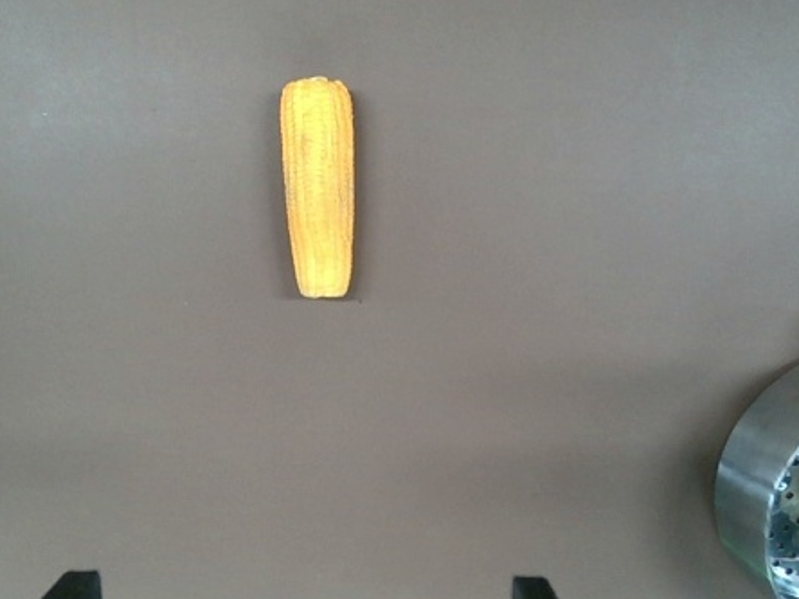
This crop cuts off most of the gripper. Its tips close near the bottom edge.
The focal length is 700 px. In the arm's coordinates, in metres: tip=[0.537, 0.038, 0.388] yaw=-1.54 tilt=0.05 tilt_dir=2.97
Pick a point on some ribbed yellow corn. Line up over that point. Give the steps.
Ribbed yellow corn: at (315, 116)
Going straight down, the gripper lands at: (345, 331)
Error right in the picture ≈ -0.017 m
Error up in the picture ≈ 0.158 m
Picture right, in the arm's axes = (cos(yaw), sin(yaw)) = (cos(-1.54), sin(-1.54)) = (0.031, -1.000)
Picture up, in the arm's axes = (-sin(yaw), cos(yaw)) = (1.000, 0.031)
Move = error right × picture right + error up × picture up = -0.017 × (0.031, -1.000) + 0.158 × (1.000, 0.031) = (0.157, 0.022) m
Goal = tip + move = (0.537, 0.038) + (0.157, 0.022) = (0.694, 0.060) m
Length of the move = √(0.157² + 0.022²) = 0.159 m
Lined up to begin with (within 0.02 m)? 0.159 ≥ 0.02, so no
